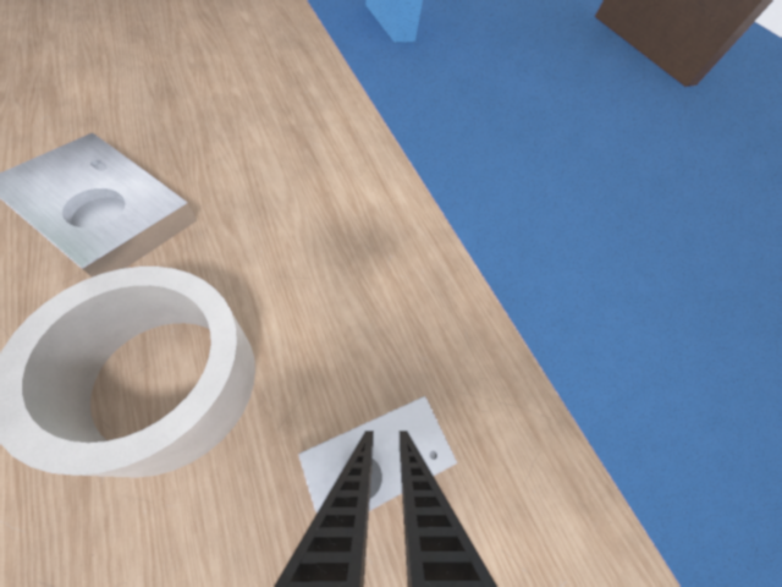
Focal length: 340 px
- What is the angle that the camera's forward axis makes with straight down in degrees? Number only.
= 31
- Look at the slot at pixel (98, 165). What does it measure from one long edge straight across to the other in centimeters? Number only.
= 0.7
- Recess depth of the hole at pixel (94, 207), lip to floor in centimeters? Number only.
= 0.9
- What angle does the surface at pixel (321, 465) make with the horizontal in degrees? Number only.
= 0
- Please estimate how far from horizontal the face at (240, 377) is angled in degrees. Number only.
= 90
